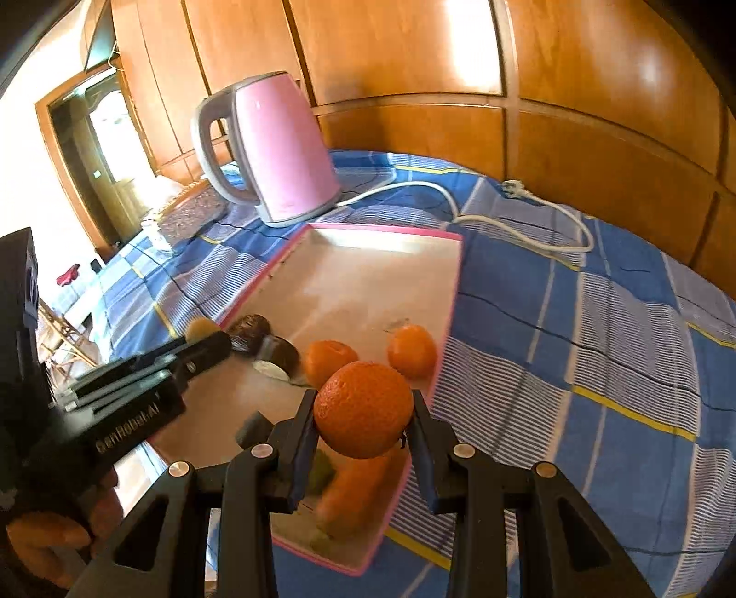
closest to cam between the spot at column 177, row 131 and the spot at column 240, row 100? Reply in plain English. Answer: Comparing the spot at column 177, row 131 with the spot at column 240, row 100, the nearer to the camera is the spot at column 240, row 100.
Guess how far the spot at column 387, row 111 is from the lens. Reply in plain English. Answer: Relative to the camera, the spot at column 387, row 111 sits at a depth of 15.7in.
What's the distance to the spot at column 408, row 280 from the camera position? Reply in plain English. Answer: In this image, the depth of the spot at column 408, row 280 is roughly 10.8in.
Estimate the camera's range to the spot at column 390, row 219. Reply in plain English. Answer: The camera is separated from the spot at column 390, row 219 by 13.3in.
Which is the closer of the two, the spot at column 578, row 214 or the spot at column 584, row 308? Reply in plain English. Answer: Between the spot at column 578, row 214 and the spot at column 584, row 308, the lens is nearest to the spot at column 584, row 308.
